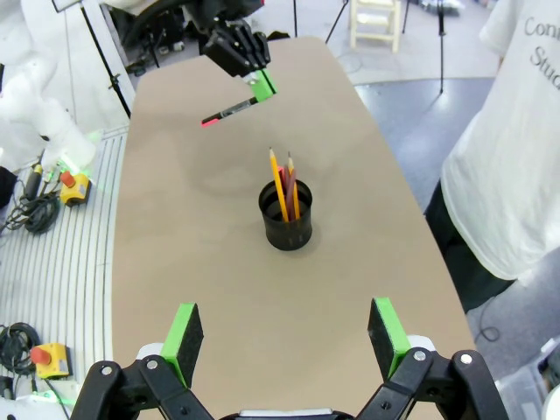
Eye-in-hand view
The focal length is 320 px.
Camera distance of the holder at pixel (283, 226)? 47.6 centimeters from the camera.
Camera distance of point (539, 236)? 46.6 centimeters from the camera.
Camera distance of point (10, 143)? 113.5 centimeters from the camera.
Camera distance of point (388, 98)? 217.2 centimeters from the camera.
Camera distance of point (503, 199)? 50.5 centimeters from the camera.
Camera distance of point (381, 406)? 7.2 centimeters from the camera.
